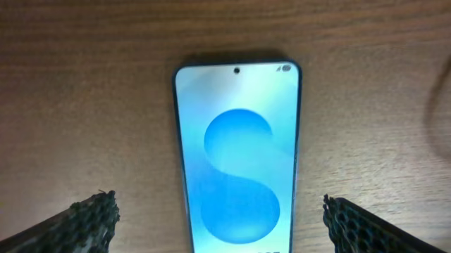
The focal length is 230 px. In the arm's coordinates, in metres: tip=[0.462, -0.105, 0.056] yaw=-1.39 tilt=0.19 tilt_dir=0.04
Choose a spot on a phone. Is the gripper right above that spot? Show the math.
Phone: pixel (237, 98)
Going straight down, the gripper lands at: (222, 154)
Error right in the image ≈ 0.008 m
Error up in the image ≈ 0.037 m
Image right, in the arm's axes = (cos(yaw), sin(yaw)) = (cos(-1.39), sin(-1.39)) = (0.180, -0.984)
Image up, in the arm's axes = (-sin(yaw), cos(yaw)) = (0.984, 0.180)
Move = error right × image right + error up × image up = 0.008 × (0.180, -0.984) + 0.037 × (0.984, 0.180) = (0.038, -0.001) m
Target = tip + move = (0.462, -0.105) + (0.038, -0.001) = (0.500, -0.106) m
Length of the move = √(0.038² + (-0.001)²) = 0.038 m
Lined up (within 0.02 m)? 0.038 ≥ 0.02, so no
